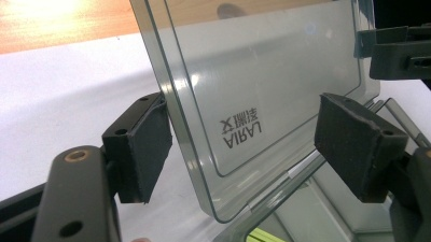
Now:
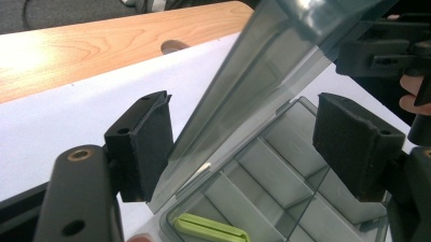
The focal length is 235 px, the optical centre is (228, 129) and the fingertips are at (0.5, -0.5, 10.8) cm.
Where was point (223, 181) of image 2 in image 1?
[306, 195]
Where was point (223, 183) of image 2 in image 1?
[305, 197]
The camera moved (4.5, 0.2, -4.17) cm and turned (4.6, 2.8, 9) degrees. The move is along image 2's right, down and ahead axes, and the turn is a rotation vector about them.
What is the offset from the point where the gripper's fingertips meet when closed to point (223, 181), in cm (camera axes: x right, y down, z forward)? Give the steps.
Same point in image 1: (306, 195)
Lens distortion: small
Corrected for the turn = (306, 195) rotated by (-4.6, -2.8, -9) degrees = (306, 202)
Disparity in x = 306 - 223 = 83 px
Pixels from centre = 306 - 228 = 78 px
Depth = (focal length * move right - pixels from centre * move ahead) / disparity = (235 * 4.5 - 78 * (-4.17)) / 83 = (1057.5 - (-325.26)) / 83 = 1382.76 / 83 = 16.7 cm
Right of the camera = (x - centre x) * depth / focal length = (223 - 228) * 16.7 / 235 = -0.4 cm
Down from the camera = (y - centre y) * depth / focal length = (181 - 129) * 16.7 / 235 = 3.7 cm
Offset = (right, down, depth) - fingertips = (-0.4, 3.7, 16.7) - (0.5, -0.5, 10.8) = (-0.9, 4.2, 5.9) cm
Between the fingers? no
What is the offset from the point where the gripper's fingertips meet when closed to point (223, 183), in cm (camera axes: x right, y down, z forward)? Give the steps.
Same point in image 1: (305, 197)
Lens distortion: small
Corrected for the turn = (305, 197) rotated by (-4.6, -2.8, -9) degrees = (305, 204)
Disparity in x = 305 - 223 = 82 px
Pixels from centre = 305 - 228 = 77 px
Depth = (focal length * move right - pixels from centre * move ahead) / disparity = (235 * 4.5 - 77 * (-4.17)) / 82 = (1057.5 - (-321.09)) / 82 = 1378.59 / 82 = 16.8 cm
Right of the camera = (x - centre x) * depth / focal length = (223 - 228) * 16.8 / 235 = -0.4 cm
Down from the camera = (y - centre y) * depth / focal length = (183 - 129) * 16.8 / 235 = 3.9 cm
Offset = (right, down, depth) - fingertips = (-0.4, 3.9, 16.8) - (0.5, -0.5, 10.8) = (-0.9, 4.4, 6.0) cm
Between the fingers? no
